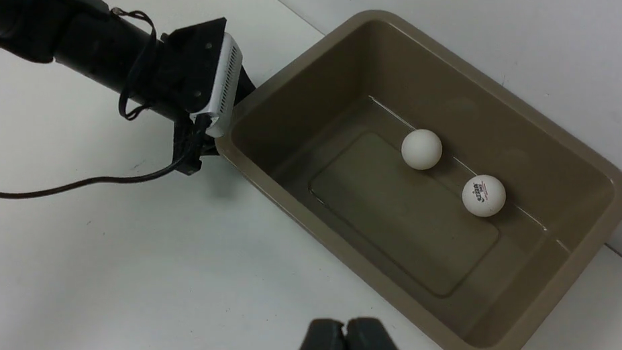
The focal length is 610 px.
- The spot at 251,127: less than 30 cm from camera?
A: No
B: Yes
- A
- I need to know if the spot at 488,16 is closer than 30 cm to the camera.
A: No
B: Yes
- A
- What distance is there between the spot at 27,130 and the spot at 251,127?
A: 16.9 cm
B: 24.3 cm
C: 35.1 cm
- B
